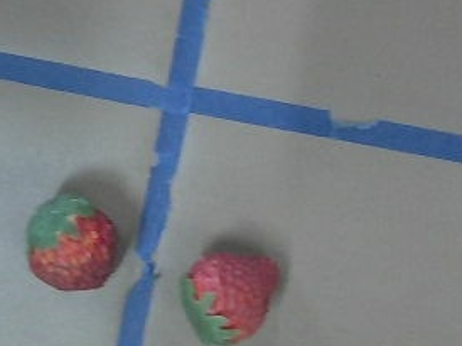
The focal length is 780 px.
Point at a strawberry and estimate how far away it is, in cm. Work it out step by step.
Pixel: (228, 287)
Endpoints: (231, 254), (231, 343)
Size in the image = 343 − 254 = 89 px
True size ≈ 3.0 cm
Distance = focal length × true size / size in the image = 780 × 3.0 / 89 = 26.3 cm
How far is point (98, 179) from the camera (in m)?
0.286
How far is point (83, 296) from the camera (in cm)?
29.5
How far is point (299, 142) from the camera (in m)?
0.277
